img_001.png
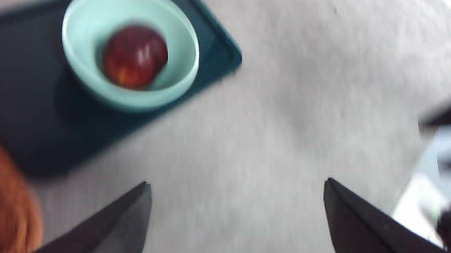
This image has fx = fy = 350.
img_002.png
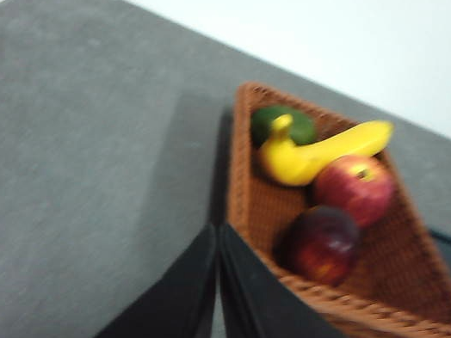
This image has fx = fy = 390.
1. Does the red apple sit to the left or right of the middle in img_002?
right
